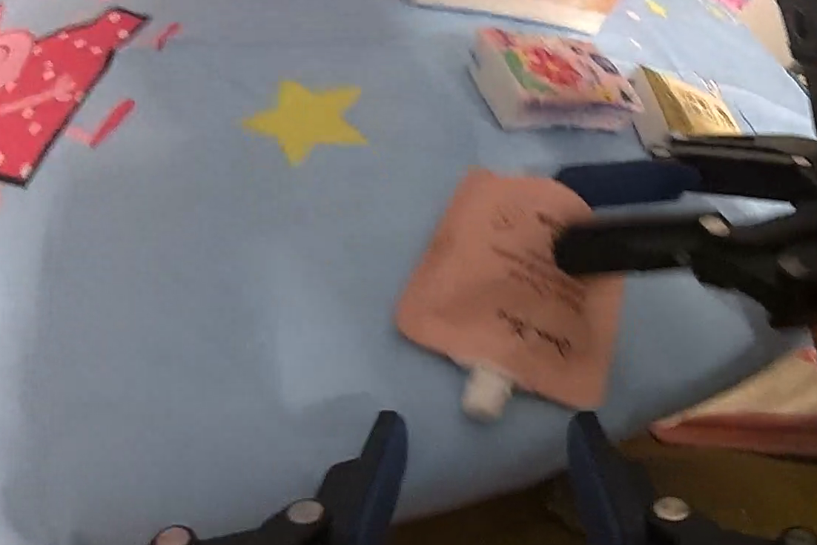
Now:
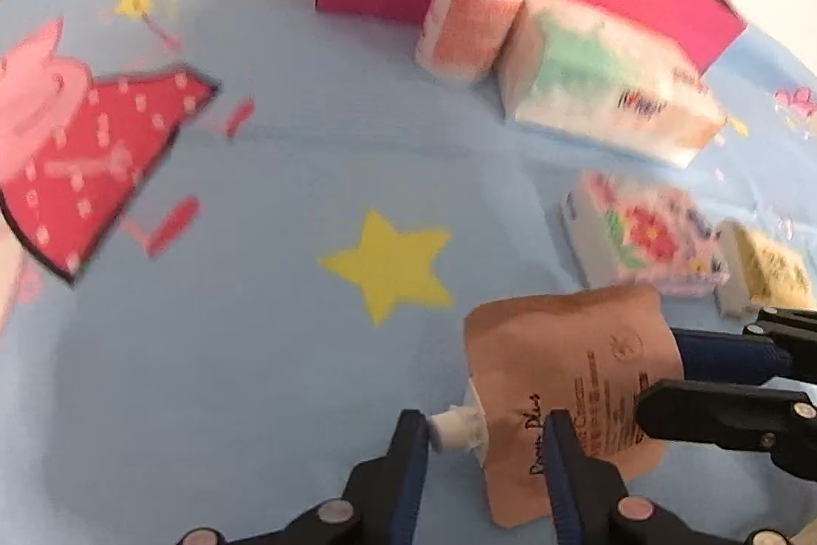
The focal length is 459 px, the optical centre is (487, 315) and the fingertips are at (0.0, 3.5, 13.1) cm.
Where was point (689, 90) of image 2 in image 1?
out of view
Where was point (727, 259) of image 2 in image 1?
[639, 94]
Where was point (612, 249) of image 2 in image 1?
[512, 79]
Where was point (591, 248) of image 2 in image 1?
[496, 87]
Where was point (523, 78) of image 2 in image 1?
out of view
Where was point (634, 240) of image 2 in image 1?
[535, 71]
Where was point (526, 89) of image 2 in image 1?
out of view
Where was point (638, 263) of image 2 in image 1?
[540, 87]
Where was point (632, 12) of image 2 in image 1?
out of view
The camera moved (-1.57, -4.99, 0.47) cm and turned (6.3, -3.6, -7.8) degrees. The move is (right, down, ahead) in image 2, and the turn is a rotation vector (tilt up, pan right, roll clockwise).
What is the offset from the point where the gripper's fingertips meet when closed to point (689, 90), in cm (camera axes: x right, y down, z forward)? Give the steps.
In image 1: out of view, so can't triangulate
Depth ≈ 21.5 cm
Right of the camera ≈ 11.2 cm
Down from the camera ≈ -12.5 cm
From the fingertips = (right, down, depth) − fingertips = (11.2, -12.5, 21.5) − (0.0, 3.5, 13.1) = (11.2, -16.0, 8.4) cm
If I closed now, would that point be between the fingertips? no
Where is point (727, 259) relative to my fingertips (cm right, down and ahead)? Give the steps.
In image 1: (639, 94)
Lens distortion: too large to triangulate
Depth ≈ 21.8 cm
Right of the camera ≈ 12.7 cm
Down from the camera ≈ -3.0 cm
From the fingertips = (right, down, depth) − fingertips = (12.7, -3.0, 21.8) − (0.0, 3.5, 13.1) = (12.7, -6.5, 8.7) cm
If I closed now, would that point be between the fingertips? no
